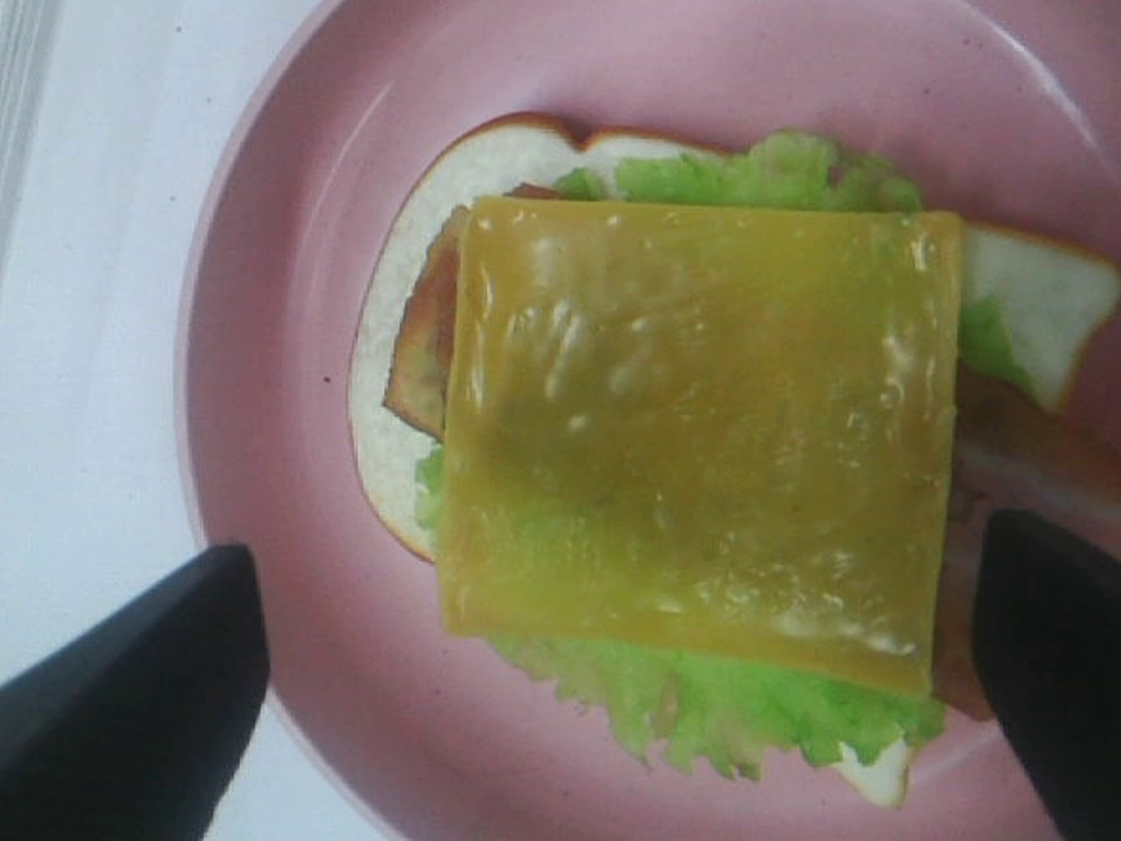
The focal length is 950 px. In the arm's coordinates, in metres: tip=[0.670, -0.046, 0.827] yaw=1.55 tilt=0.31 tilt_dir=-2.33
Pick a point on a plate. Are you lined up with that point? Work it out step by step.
Plate: at (1026, 69)
Spot straight below the gripper: (654, 493)
Offset right in the image ≈ 0.061 m
Offset up in the image ≈ 0.074 m
Image right, in the arm's axes = (cos(yaw), sin(yaw)) = (cos(1.55), sin(1.55)) = (0.021, 1.000)
Image up, in the arm's axes = (-sin(yaw), cos(yaw)) = (-1.000, 0.021)
Move = offset right × image right + offset up × image up = 0.061 × (0.021, 1.000) + 0.074 × (-1.000, 0.021) = (-0.073, 0.063) m
New position = tip + move = (0.670, -0.046) + (-0.073, 0.063) = (0.597, 0.017) m
Length of the move = √((-0.073)² + 0.063²) = 0.096 m
Lined up (within 0.02 m)? 0.096 ≥ 0.02, so no
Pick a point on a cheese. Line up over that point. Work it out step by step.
Cheese: at (701, 411)
Spot straight below the gripper: (654, 493)
Offset right in the image ≈ 0.008 m
Offset up in the image ≈ 0.014 m
Image right, in the arm's axes = (cos(yaw), sin(yaw)) = (cos(1.55), sin(1.55)) = (0.021, 1.000)
Image up, in the arm's axes = (-sin(yaw), cos(yaw)) = (-1.000, 0.021)
Move = offset right × image right + offset up × image up = 0.008 × (0.021, 1.000) + 0.014 × (-1.000, 0.021) = (-0.014, 0.008) m
New position = tip + move = (0.670, -0.046) + (-0.014, 0.008) = (0.656, -0.038) m
Length of the move = √((-0.014)² + 0.008²) = 0.016 m
Lined up before the move (within 0.02 m)? 0.016 < 0.02, so yes
